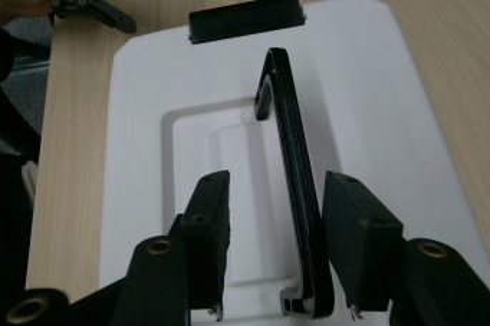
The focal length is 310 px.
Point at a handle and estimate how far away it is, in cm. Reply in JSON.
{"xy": [293, 187], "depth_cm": 10.0}
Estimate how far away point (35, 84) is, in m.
1.219
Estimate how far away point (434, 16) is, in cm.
34.9
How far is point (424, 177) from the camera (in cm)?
14.5
